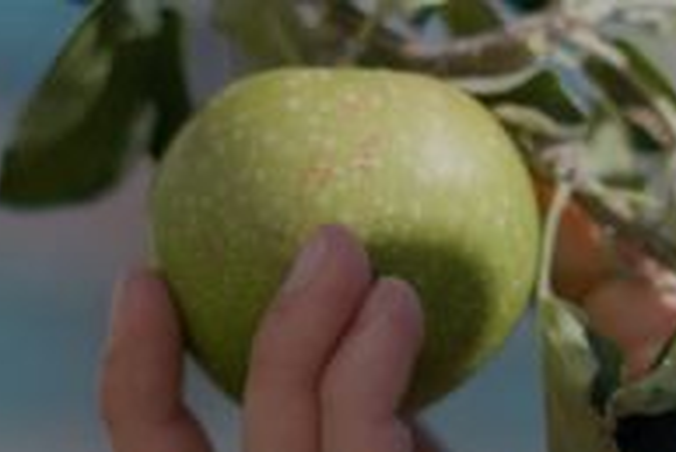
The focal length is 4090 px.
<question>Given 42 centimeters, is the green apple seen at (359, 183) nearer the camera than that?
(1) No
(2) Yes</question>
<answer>(1)</answer>
